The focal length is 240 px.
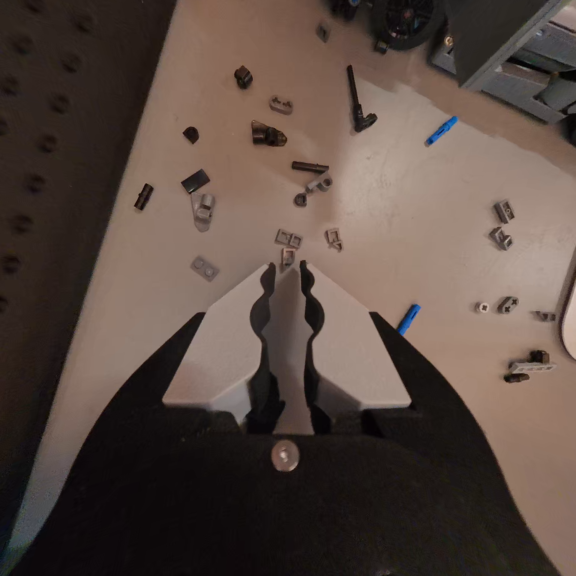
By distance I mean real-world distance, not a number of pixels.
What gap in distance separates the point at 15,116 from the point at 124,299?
4.12 inches

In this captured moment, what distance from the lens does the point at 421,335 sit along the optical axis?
174 millimetres

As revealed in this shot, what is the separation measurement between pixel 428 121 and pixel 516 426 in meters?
0.236

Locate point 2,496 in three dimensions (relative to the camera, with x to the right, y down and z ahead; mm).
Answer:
(-160, 117, 135)

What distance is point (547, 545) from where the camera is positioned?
7.55 inches

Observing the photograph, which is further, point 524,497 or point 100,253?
point 524,497

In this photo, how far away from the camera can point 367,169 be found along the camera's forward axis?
0.166 metres

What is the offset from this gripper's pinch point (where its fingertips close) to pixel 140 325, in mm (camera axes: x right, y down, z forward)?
(-94, 38, 0)

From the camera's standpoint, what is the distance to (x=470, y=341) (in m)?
0.179

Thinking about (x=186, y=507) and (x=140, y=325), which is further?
(x=140, y=325)

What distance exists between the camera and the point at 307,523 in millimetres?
41

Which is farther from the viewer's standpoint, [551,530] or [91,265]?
[551,530]

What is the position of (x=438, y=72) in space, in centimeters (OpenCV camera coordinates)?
(10.4, -15.0, 16.8)

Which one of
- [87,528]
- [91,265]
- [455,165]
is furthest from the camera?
[455,165]

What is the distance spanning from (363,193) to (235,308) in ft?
0.409

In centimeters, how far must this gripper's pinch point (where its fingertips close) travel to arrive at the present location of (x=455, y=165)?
14.1

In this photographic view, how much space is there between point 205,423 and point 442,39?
247 millimetres

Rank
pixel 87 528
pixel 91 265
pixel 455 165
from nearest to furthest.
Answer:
pixel 87 528
pixel 91 265
pixel 455 165

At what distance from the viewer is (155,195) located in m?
0.151

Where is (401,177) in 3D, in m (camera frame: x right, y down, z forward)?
(0.079, -0.077, 0.169)

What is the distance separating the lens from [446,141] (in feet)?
0.561

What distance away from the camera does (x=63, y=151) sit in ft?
0.414

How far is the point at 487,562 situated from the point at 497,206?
20.6 cm

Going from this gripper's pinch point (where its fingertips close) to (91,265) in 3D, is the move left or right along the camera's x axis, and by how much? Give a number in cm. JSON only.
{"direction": "left", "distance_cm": 11.9}

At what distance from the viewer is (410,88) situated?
0.547 ft

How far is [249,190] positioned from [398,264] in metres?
0.114

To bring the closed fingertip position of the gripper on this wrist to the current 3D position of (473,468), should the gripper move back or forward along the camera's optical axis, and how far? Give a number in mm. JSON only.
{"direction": "back", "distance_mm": 101}
